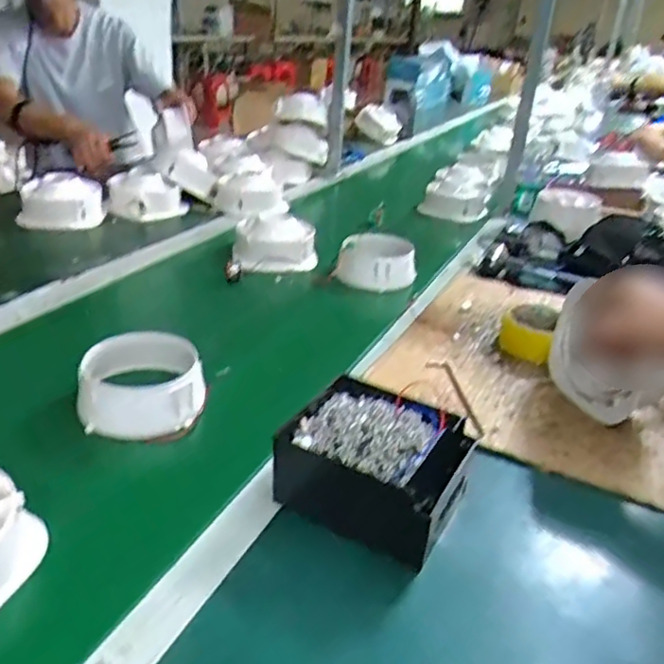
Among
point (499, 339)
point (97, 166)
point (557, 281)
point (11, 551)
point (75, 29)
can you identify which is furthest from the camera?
point (75, 29)

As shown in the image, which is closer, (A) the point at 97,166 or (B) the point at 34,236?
(B) the point at 34,236

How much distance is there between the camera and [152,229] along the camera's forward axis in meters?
1.24

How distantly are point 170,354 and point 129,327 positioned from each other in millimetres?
333

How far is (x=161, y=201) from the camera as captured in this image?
47.26 inches

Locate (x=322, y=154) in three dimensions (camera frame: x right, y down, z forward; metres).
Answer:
(-0.025, -0.444, 1.581)

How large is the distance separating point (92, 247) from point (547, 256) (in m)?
0.84

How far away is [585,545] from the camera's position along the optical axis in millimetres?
543

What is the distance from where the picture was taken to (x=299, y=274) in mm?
1021

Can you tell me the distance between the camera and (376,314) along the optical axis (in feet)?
3.33

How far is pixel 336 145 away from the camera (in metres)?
1.57

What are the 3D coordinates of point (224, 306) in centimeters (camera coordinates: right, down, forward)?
(-16.9, -3.9, 99.5)

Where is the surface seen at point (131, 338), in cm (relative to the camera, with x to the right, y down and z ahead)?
(-20.5, 0.6, 64.4)

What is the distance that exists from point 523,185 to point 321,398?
933mm

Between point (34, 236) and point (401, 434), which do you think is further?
point (34, 236)

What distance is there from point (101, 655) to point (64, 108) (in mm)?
1659

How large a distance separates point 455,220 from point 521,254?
31.5cm

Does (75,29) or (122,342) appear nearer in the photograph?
(122,342)

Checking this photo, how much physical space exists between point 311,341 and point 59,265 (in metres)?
0.45

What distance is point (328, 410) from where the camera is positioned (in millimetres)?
557

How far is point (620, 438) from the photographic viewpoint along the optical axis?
2.147 feet

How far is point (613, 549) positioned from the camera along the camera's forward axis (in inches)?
21.22

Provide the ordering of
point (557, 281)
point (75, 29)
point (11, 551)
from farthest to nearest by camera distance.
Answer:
point (75, 29), point (557, 281), point (11, 551)
